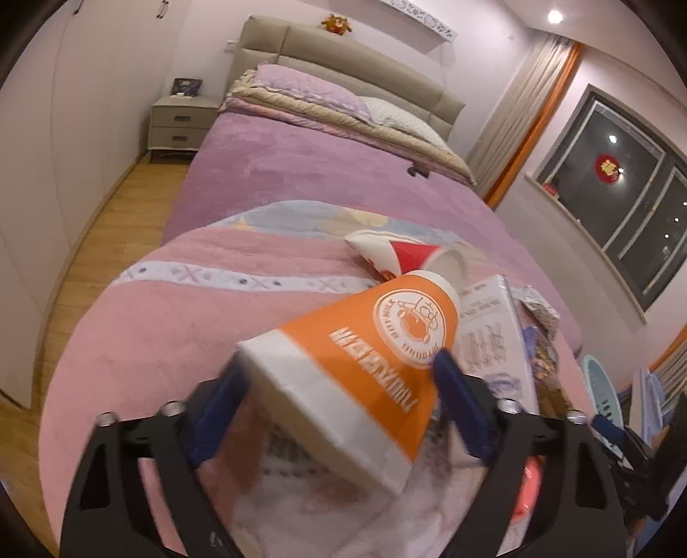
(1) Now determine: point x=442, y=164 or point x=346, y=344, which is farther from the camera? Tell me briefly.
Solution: point x=442, y=164
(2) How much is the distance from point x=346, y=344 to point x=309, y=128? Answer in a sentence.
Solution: They're about 133.1 cm apart.
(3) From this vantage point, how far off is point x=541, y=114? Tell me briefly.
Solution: Roughly 148.7 cm from the viewpoint.
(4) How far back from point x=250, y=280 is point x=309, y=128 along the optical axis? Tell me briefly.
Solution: By about 98.6 cm.
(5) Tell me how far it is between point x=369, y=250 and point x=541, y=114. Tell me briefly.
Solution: Around 262.3 cm.
